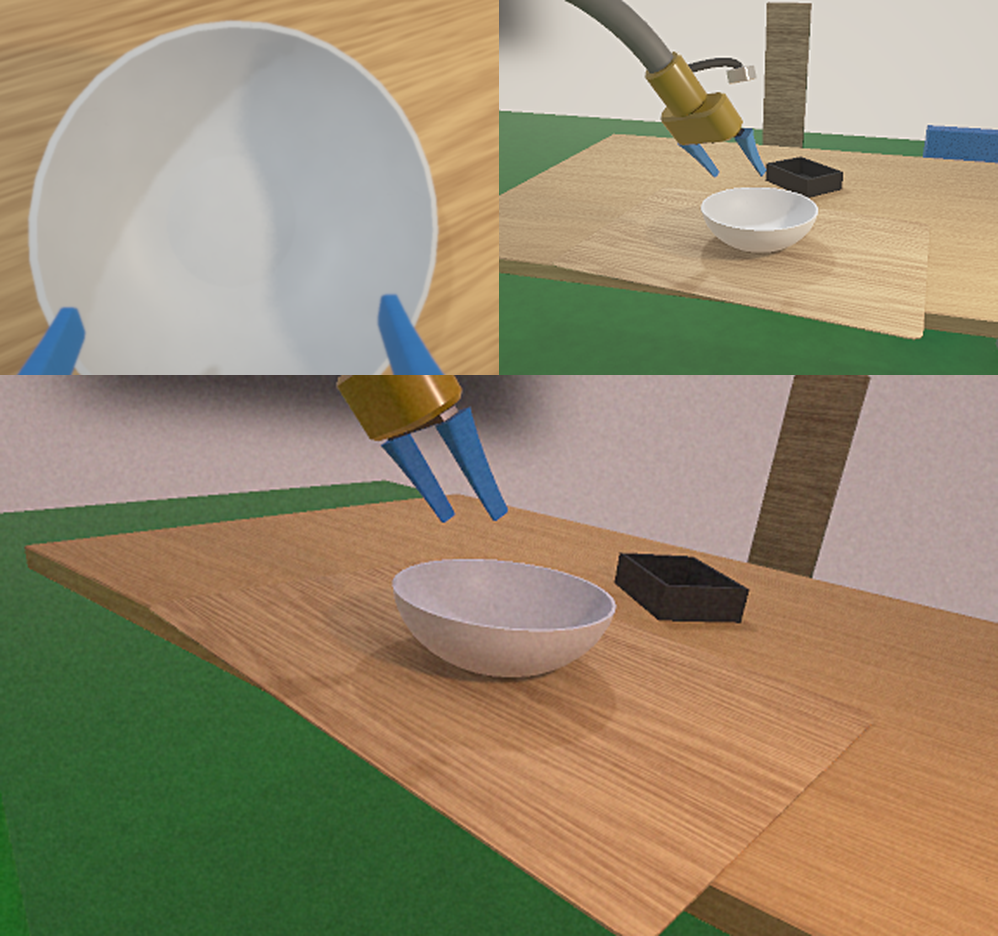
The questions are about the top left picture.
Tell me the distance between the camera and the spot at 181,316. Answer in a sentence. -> The spot at 181,316 lies at roughly 9.5 inches from the camera.
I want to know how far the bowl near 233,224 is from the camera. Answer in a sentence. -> Looking through the camera, the bowl near 233,224 is about 10.2 inches away.
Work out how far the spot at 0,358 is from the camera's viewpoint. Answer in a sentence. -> The z-distance from the camera to the spot at 0,358 is 9.1 inches.
